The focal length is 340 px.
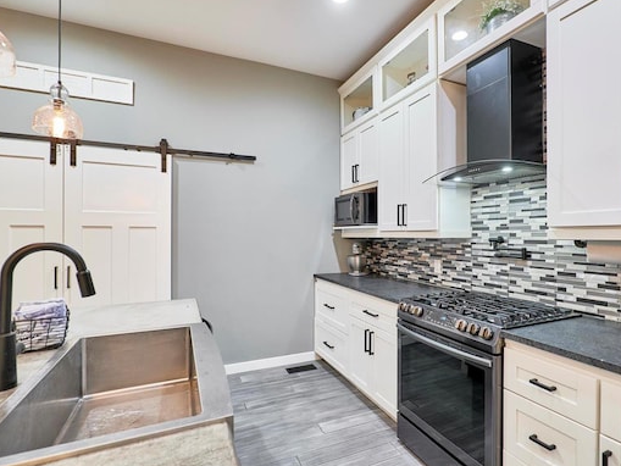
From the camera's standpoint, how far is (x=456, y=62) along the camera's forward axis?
2145 millimetres

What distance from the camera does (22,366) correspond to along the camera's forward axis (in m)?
1.19

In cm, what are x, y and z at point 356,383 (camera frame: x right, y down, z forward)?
(39, 123, 274)

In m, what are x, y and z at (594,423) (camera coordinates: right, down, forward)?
(1.03, 0.69, 1.15)

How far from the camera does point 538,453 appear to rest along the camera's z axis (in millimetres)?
1338

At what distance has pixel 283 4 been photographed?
2580 mm

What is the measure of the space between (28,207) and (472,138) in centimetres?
317

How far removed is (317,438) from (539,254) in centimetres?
185

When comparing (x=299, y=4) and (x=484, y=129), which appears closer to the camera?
(x=484, y=129)

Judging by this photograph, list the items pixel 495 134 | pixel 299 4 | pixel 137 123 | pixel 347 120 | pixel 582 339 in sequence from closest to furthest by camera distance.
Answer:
pixel 582 339 < pixel 495 134 < pixel 299 4 < pixel 137 123 < pixel 347 120

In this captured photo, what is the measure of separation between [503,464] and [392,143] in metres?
2.25

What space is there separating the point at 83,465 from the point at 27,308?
37.1 inches

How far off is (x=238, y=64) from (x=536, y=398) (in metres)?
3.55

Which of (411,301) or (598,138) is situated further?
(411,301)

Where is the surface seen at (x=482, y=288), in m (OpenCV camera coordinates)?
(1.24, 0.40, 2.36)

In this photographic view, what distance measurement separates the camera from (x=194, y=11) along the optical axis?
274 centimetres

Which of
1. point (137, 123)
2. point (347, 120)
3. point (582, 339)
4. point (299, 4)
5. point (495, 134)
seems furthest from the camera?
point (347, 120)

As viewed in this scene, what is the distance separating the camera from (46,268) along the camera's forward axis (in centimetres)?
273

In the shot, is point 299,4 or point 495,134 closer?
point 495,134

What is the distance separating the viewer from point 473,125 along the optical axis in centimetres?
209

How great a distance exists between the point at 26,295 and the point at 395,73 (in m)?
3.37

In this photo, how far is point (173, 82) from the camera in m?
3.24

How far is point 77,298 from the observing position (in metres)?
2.79
